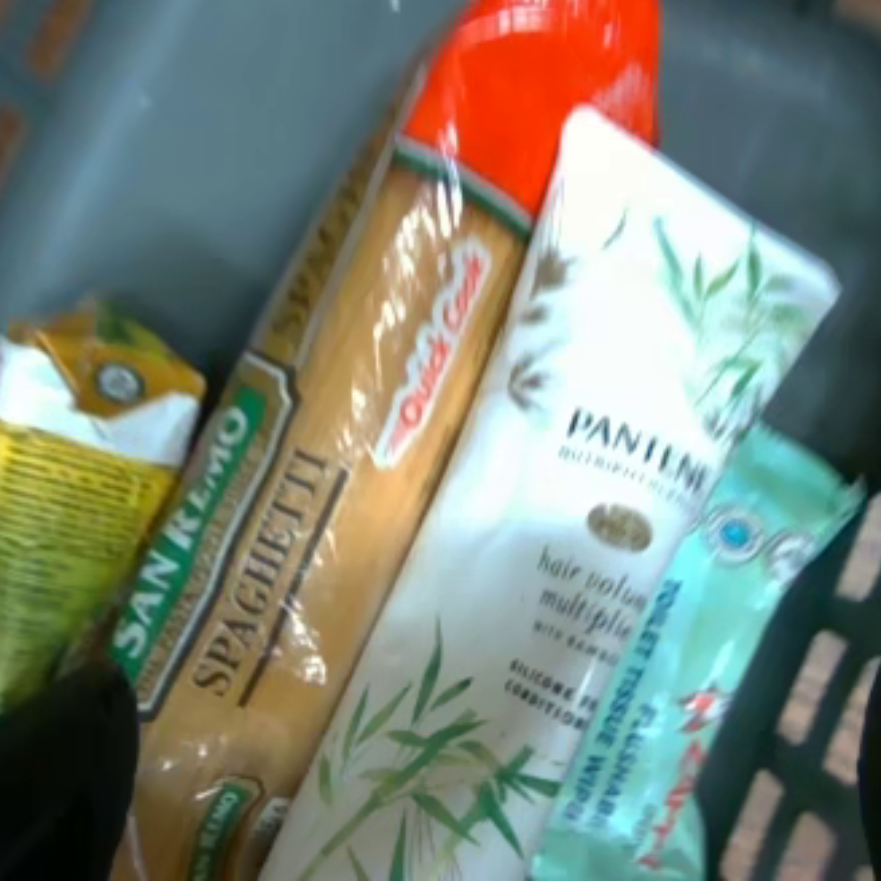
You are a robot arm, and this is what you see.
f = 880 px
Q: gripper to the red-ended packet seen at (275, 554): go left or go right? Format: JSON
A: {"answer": "left"}
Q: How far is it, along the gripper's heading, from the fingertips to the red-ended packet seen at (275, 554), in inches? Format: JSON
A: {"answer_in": 3.0}
